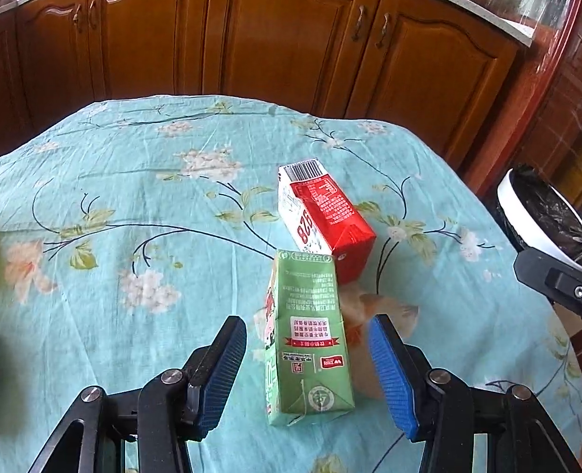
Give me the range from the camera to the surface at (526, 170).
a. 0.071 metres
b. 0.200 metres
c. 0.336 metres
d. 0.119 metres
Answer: c
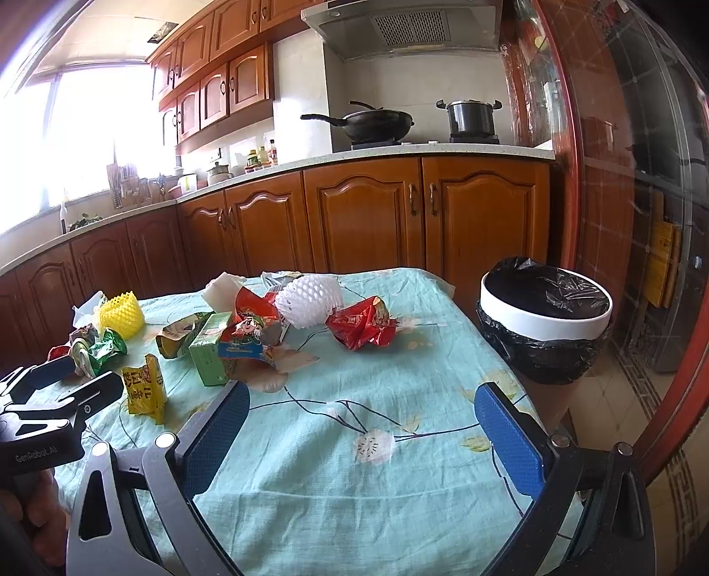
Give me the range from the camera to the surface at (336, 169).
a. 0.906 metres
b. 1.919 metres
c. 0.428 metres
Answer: a
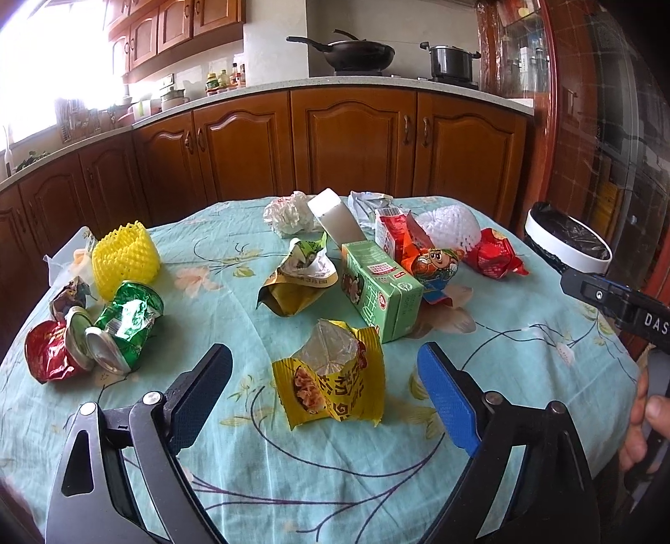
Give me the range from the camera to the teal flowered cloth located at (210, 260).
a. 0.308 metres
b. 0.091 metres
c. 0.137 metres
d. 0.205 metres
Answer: a
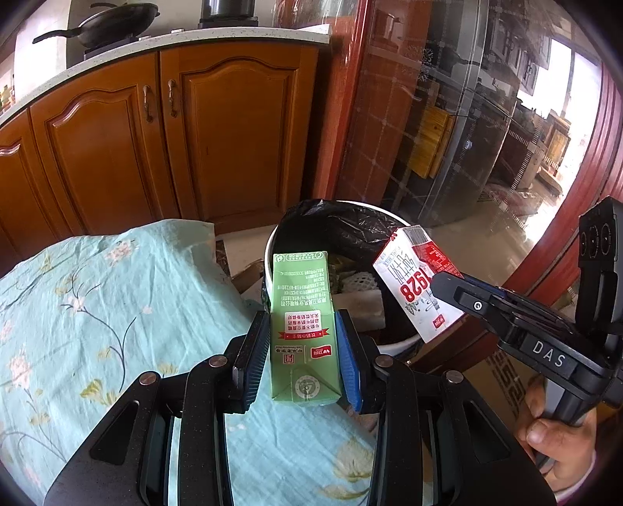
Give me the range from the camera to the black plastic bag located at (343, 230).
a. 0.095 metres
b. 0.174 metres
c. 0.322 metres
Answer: c
